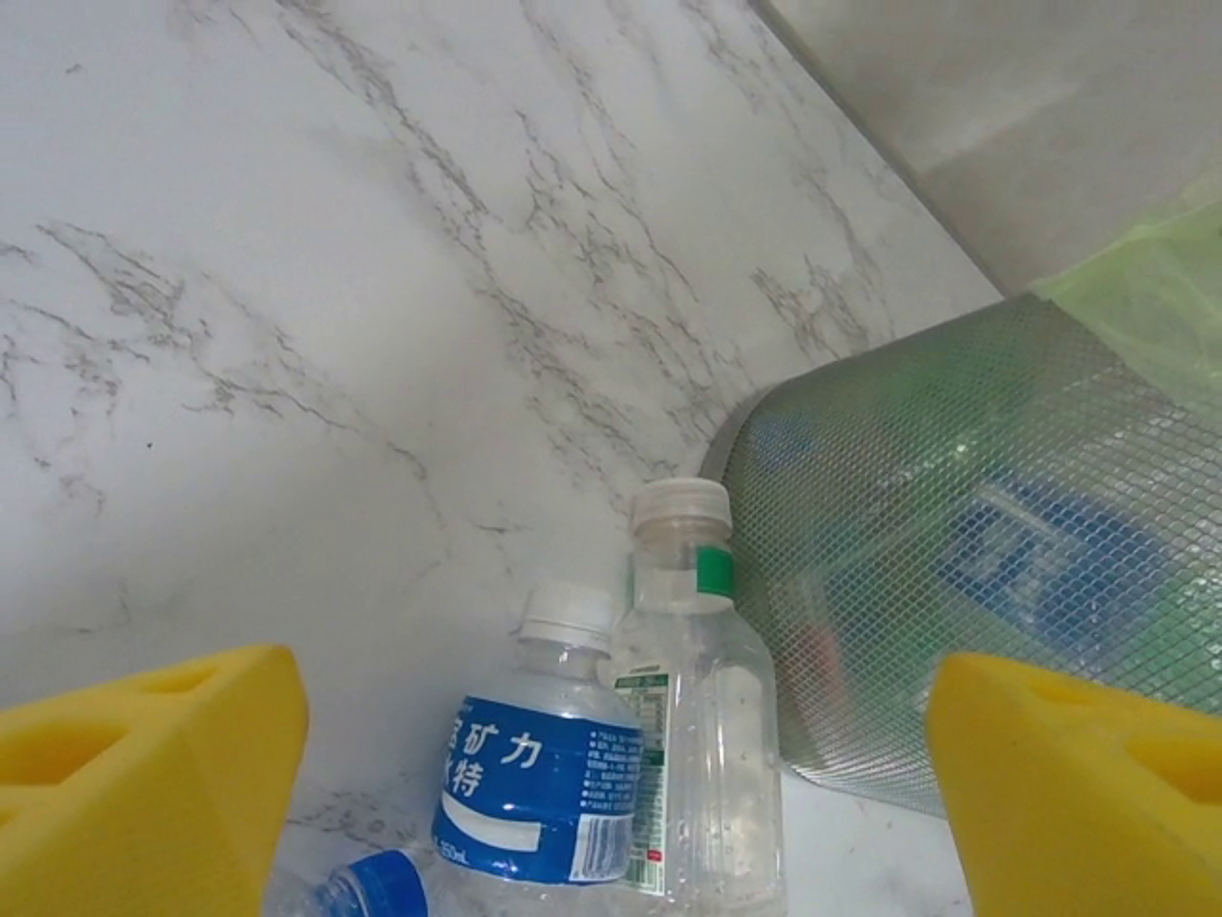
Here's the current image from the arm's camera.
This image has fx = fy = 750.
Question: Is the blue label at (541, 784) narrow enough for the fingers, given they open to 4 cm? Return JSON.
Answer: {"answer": false}

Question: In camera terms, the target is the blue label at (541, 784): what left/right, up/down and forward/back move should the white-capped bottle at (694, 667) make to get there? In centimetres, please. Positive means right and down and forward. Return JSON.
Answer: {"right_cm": -5.1, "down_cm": 1.8, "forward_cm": -5.5}

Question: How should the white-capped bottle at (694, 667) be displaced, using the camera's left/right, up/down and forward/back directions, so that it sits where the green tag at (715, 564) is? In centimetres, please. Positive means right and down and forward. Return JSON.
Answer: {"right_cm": 1.1, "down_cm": -3.4, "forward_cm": 2.2}

